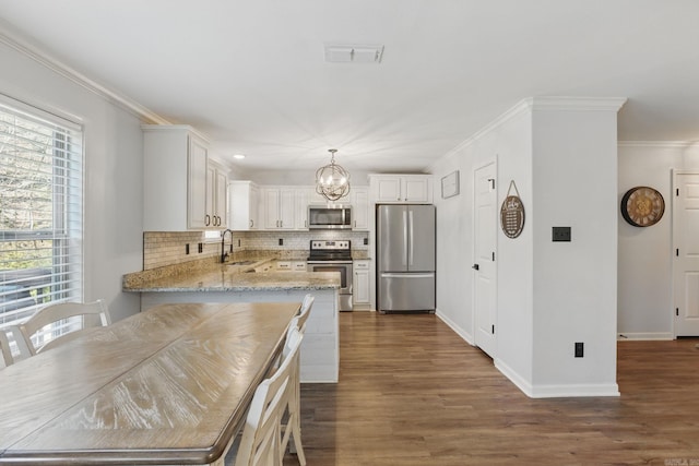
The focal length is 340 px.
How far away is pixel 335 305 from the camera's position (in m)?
3.05

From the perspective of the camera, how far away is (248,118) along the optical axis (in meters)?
3.17

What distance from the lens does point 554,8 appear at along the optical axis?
1600mm

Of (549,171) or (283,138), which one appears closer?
(549,171)

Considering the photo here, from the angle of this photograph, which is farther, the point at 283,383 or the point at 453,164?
the point at 453,164

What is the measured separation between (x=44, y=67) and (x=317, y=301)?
2.42 m

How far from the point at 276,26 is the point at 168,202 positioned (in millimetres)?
1992

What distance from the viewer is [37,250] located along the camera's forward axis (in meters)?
2.10

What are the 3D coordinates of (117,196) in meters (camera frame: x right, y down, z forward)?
(-1.84, -0.29, 2.74)

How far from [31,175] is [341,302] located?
13.6 ft

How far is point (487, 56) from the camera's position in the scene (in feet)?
6.67

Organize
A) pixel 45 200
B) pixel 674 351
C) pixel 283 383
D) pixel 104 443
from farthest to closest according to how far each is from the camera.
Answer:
pixel 674 351 → pixel 45 200 → pixel 283 383 → pixel 104 443

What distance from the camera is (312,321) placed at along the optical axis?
119 inches

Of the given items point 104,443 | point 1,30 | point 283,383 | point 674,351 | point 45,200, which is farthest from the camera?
point 674,351

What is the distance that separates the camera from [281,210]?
582 centimetres

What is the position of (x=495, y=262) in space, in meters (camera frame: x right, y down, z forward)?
(1.42, 0.29, 3.35)

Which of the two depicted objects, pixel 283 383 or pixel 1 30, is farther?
pixel 1 30

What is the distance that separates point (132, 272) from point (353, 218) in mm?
3503

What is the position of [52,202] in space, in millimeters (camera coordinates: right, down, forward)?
(-1910, -197, 2223)

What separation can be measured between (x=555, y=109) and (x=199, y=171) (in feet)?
10.4

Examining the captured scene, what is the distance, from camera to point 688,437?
219 cm

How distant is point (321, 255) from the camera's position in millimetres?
5941

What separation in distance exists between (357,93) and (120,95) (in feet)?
5.93
